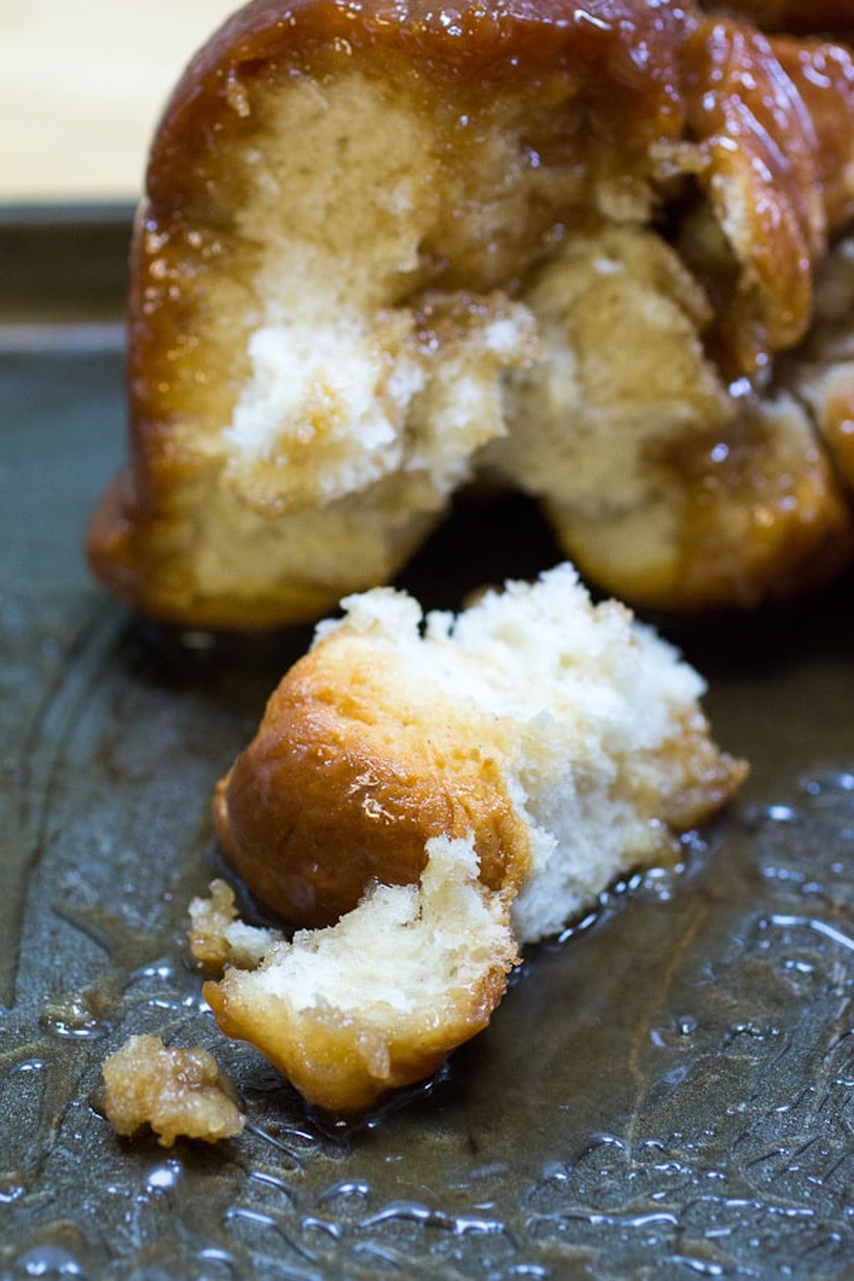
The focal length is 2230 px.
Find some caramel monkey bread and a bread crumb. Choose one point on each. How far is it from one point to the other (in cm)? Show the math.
Caramel monkey bread: pixel (443, 821), depth: about 25.3 cm
Bread crumb: pixel (170, 1092), depth: about 23.9 cm
Offset across the image: about 4.1 cm
Depth offset = 25.3 - 23.9 = 1.4 cm
Total distance = sqrt(offset across the image^2 + depth offset^2) = sqrt(4.1^2 + 1.4^2) = 4.3 cm
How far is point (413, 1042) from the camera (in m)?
0.238
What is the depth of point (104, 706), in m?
0.313
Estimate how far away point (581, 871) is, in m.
0.273
